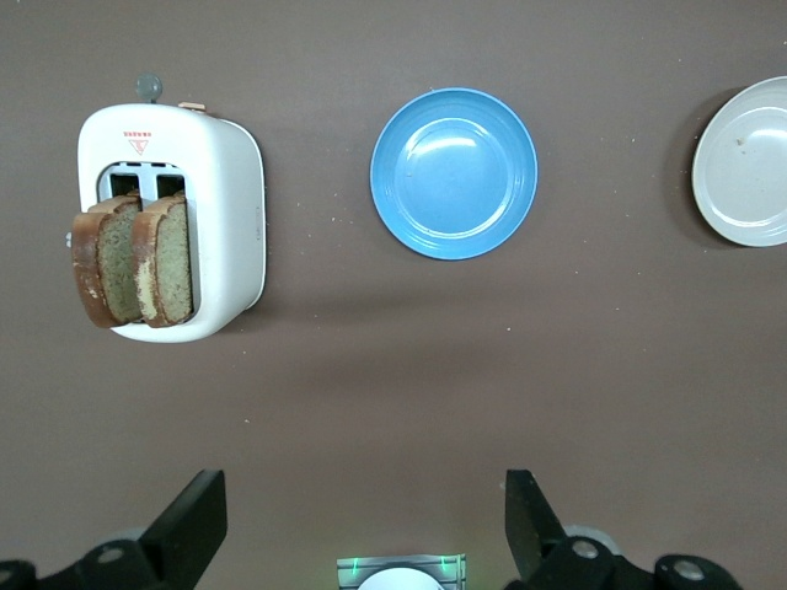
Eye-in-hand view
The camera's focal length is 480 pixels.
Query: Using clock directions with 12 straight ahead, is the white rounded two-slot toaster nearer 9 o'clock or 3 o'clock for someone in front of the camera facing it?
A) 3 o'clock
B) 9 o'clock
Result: A
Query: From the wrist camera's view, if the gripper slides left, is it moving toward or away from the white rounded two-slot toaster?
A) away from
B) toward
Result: B
